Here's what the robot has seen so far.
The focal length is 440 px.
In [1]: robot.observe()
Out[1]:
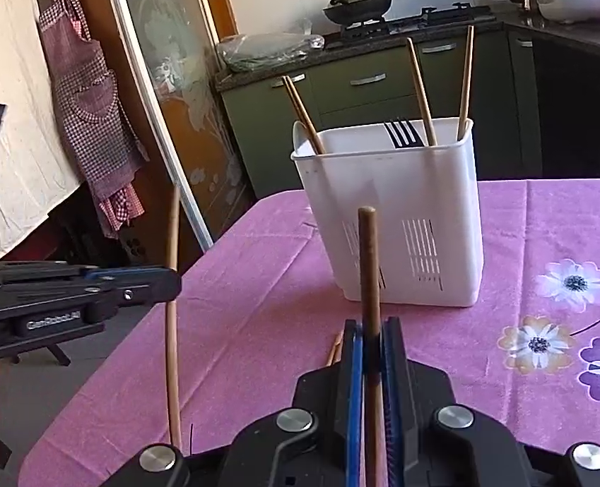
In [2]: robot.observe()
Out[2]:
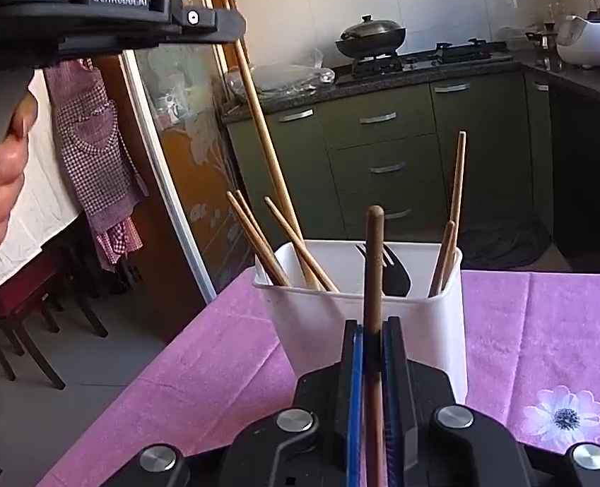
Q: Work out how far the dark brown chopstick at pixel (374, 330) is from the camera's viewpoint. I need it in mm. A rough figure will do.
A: 117 millimeters
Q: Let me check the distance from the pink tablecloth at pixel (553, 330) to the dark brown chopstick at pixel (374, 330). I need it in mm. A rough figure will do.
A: 355 millimeters
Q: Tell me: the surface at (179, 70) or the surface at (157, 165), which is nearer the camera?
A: the surface at (157, 165)
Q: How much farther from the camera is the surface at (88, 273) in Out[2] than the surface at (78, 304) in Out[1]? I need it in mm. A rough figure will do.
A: 2160 millimeters
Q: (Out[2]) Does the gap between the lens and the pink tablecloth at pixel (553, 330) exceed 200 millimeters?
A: yes
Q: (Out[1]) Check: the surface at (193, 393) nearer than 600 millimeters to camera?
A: yes
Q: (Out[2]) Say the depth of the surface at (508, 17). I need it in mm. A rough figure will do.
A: 1825 millimeters
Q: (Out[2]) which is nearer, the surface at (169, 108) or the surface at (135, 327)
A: the surface at (169, 108)
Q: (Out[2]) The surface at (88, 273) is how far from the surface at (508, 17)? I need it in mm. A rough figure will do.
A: 2690 millimeters
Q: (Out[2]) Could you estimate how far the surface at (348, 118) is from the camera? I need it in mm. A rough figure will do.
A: 1719 millimeters
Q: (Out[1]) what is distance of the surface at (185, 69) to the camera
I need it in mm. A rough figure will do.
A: 1611 millimeters
